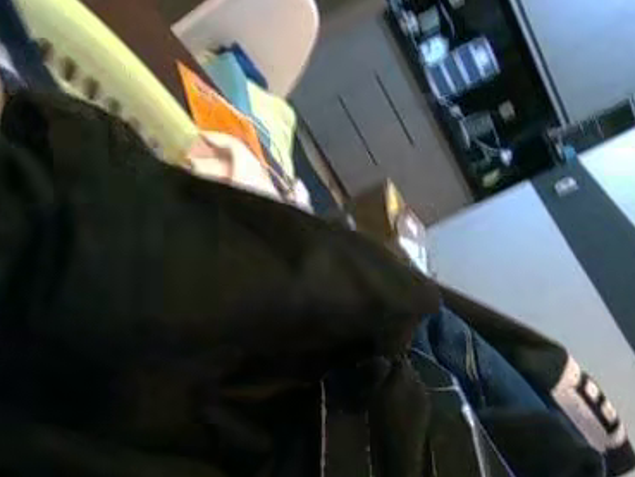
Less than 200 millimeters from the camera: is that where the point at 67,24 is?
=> Nope
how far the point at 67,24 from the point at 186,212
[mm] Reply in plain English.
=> Roughly 243 millimeters in a straight line.
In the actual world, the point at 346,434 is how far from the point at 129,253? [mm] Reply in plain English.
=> Just about 33 millimeters.
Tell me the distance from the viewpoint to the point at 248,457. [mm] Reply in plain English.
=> 93 millimeters or so.
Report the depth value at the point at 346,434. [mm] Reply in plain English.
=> 79 millimeters or so.
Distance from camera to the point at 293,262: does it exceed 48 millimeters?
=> Yep
